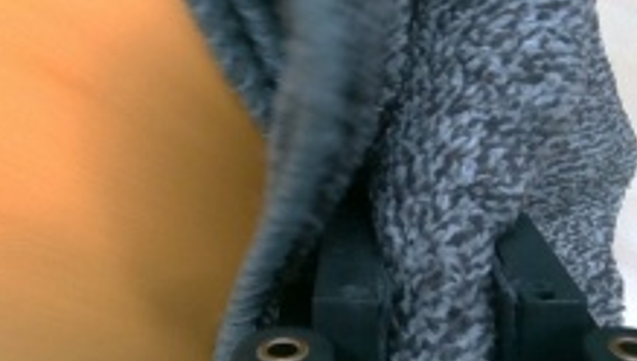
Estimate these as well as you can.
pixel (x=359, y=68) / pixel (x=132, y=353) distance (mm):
117
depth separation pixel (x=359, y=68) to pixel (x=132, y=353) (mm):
82
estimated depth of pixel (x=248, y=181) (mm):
199
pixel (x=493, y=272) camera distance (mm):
82
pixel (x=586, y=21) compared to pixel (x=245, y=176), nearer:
pixel (x=586, y=21)
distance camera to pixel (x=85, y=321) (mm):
176
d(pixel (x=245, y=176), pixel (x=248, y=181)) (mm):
2
